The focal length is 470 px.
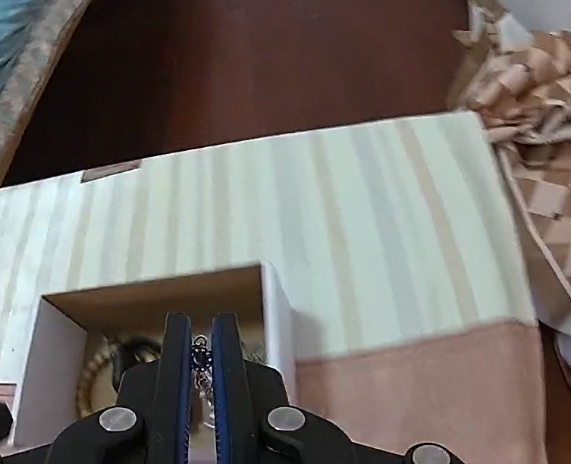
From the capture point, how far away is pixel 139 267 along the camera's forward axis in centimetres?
40.0

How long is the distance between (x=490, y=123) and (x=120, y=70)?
4.064 feet

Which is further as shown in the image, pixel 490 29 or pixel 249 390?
pixel 490 29

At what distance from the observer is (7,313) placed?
15.71 inches

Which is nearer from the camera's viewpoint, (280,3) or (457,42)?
(457,42)

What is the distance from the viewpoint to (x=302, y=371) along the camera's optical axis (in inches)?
12.61

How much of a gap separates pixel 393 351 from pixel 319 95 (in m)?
0.951

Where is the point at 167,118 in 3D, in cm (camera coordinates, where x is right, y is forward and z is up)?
(-32.0, 123.6, 31.4)

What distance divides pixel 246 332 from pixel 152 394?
0.259 m

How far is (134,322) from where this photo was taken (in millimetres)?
346

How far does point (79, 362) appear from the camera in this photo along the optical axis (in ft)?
1.126

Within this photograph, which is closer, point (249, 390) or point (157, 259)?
point (249, 390)

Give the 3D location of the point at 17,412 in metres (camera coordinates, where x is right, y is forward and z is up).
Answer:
(-0.174, 0.259, -0.126)

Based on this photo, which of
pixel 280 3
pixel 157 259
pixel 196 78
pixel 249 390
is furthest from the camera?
pixel 280 3

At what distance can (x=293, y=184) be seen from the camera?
1.369 feet

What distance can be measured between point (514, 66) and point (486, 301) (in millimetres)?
509

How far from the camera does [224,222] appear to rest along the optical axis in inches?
16.12

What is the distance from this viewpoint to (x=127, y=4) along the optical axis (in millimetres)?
1781

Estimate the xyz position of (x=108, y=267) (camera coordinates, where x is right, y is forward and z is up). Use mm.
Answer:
(-162, 407, -34)

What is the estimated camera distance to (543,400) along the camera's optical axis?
28.3 cm

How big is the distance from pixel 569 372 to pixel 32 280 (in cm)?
72.4

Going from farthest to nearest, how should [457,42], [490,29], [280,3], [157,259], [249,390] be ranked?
[280,3]
[457,42]
[490,29]
[157,259]
[249,390]

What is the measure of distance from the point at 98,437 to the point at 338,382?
26.0cm
